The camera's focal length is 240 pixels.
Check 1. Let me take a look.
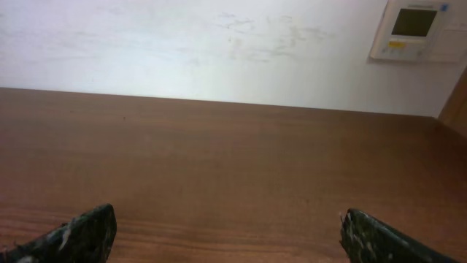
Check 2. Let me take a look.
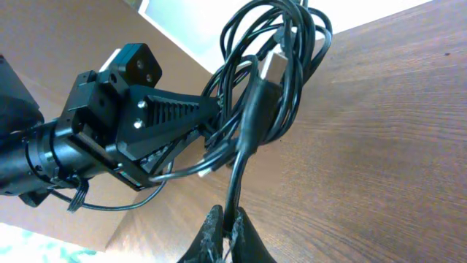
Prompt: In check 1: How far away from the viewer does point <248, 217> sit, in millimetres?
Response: around 306 mm

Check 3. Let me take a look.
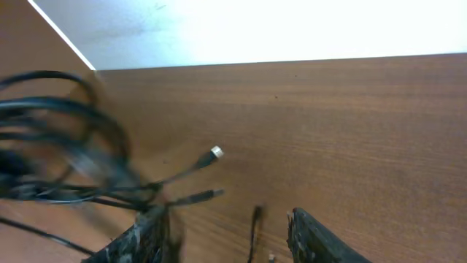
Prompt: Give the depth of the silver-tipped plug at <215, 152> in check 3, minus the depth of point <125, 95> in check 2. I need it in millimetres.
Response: 243 mm

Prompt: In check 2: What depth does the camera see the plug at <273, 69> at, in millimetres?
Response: around 101 mm

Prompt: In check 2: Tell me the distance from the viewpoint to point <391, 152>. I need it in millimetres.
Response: around 285 mm

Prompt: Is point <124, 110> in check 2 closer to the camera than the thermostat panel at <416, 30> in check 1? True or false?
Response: true

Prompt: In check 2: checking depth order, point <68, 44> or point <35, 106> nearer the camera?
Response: point <35, 106>

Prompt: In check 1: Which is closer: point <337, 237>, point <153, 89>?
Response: point <337, 237>

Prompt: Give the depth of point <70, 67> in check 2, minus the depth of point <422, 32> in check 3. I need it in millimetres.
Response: 375 mm

